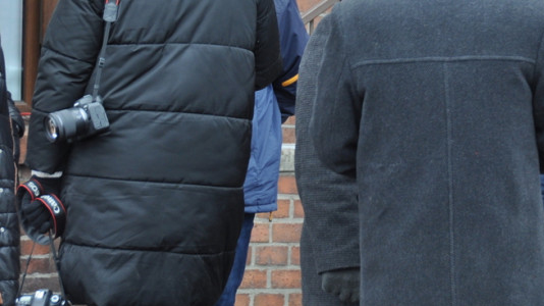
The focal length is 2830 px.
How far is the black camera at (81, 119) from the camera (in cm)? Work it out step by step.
Endpoints: (45, 132), (105, 109)
True size ≈ 18.0 cm
Size in pixels = √((105 - 45)² + (132 - 109)²) = 64 px
Depth = focal length · true size / size in pixels = 2830 · 18.0 / 64 = 795.9 cm
